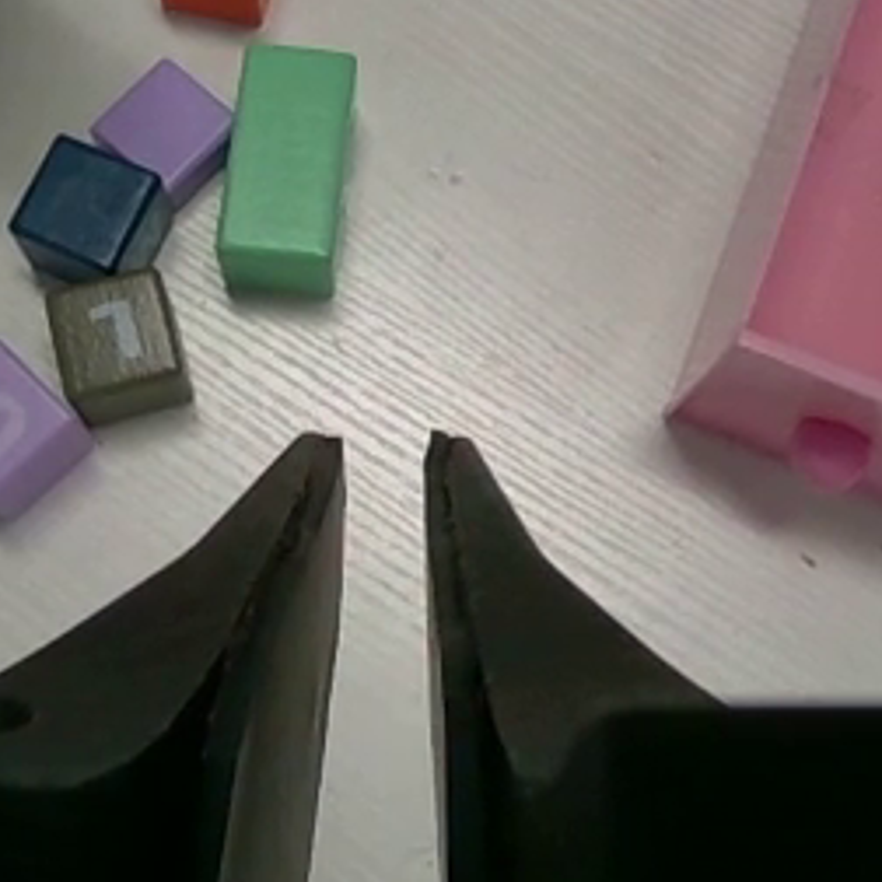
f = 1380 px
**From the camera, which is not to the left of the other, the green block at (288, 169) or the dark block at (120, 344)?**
The green block

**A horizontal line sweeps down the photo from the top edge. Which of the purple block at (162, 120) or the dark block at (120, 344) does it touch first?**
The purple block

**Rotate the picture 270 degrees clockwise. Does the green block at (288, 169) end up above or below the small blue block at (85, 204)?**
Above

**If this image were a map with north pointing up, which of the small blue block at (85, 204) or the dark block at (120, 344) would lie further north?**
The small blue block

